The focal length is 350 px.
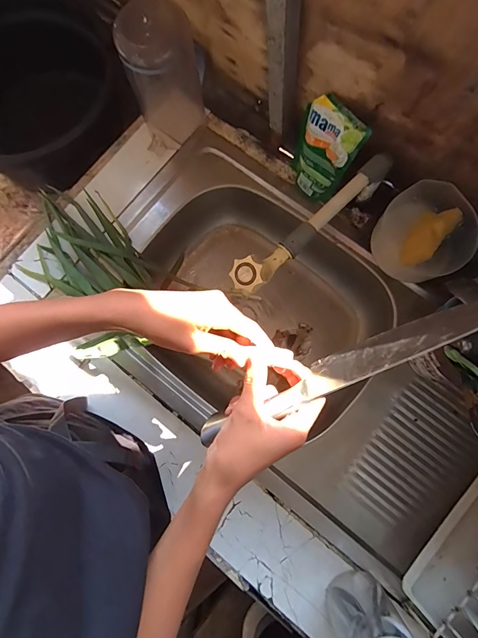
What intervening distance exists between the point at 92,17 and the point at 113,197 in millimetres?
487

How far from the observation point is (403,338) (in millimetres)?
286

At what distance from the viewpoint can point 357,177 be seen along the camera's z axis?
0.521 meters

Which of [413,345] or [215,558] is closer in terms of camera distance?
[413,345]

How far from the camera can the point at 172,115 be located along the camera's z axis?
0.733 m

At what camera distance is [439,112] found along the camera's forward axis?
0.447 metres

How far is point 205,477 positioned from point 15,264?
58.0 centimetres

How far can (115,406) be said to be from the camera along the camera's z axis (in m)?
0.596

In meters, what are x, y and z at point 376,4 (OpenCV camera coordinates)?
(0.151, -0.344, 0.379)

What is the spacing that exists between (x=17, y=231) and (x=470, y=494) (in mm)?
1075

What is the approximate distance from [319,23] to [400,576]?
75.8 centimetres

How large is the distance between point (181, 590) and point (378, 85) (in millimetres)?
630

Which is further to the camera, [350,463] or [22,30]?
[22,30]

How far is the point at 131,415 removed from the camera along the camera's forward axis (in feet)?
1.950

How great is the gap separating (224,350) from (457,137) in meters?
0.423

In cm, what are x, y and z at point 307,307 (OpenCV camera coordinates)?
(14.3, -2.5, 72.9)

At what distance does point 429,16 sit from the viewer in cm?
35.9

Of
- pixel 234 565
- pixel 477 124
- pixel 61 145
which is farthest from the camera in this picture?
pixel 61 145

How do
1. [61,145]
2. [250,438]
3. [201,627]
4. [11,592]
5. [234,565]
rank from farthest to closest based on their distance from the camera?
[201,627], [61,145], [234,565], [250,438], [11,592]

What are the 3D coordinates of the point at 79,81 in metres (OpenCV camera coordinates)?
(-0.423, -0.627, 0.918)

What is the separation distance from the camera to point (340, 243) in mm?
649

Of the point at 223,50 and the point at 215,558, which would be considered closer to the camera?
the point at 215,558

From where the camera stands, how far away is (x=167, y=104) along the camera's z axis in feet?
2.325
